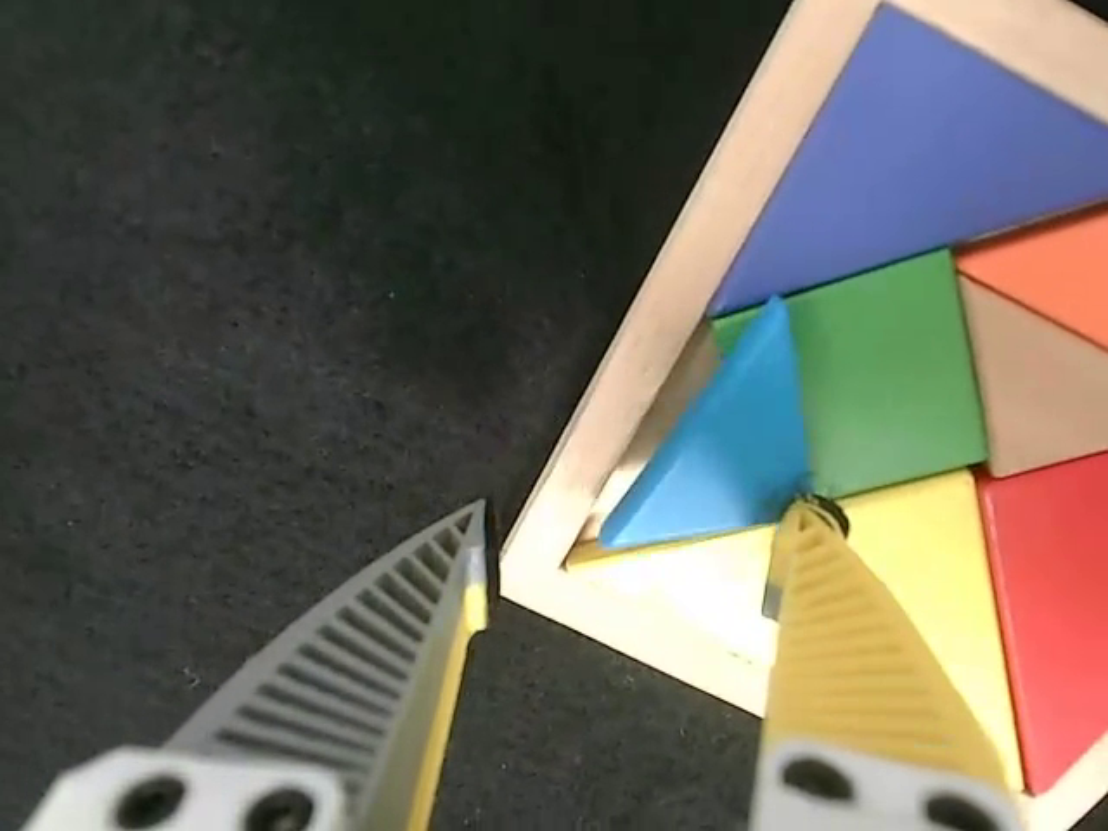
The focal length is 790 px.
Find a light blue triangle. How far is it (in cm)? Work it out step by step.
Position in the image: (719, 442)
Endpoints: (682, 414), (795, 495)
Apparent span = sqrt((795 - 682)**2 + (495 - 414)**2) = 139 px
True span ~ 2.2 cm
Depth = focal length * true span / apparent span = 790 * 2.2 / 139 = 12.5 cm
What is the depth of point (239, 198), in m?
0.12
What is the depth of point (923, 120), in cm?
10.5
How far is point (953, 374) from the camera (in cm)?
11.7
